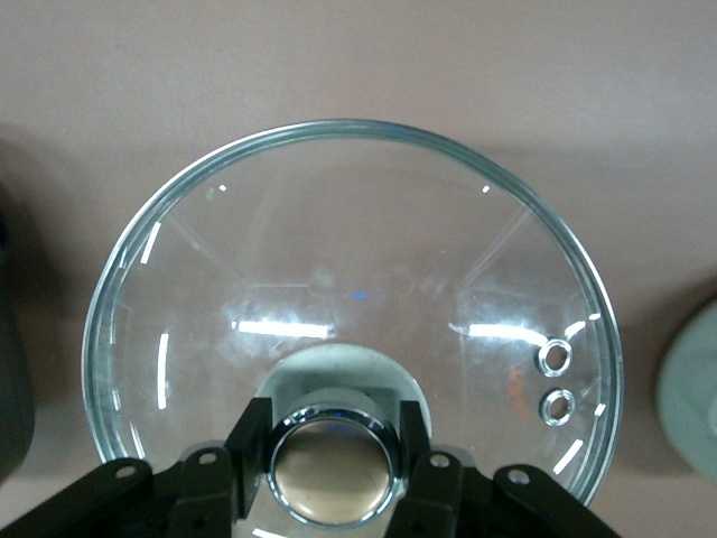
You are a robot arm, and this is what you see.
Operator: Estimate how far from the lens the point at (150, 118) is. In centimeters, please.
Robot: 39.7 cm
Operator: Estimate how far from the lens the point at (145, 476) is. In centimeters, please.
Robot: 10.6 cm
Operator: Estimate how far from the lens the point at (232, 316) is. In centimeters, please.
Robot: 23.3 cm
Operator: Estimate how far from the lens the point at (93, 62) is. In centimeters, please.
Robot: 38.3 cm
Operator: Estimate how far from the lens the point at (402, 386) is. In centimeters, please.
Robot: 17.3 cm
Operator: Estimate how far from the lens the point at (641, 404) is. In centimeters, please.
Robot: 49.3 cm
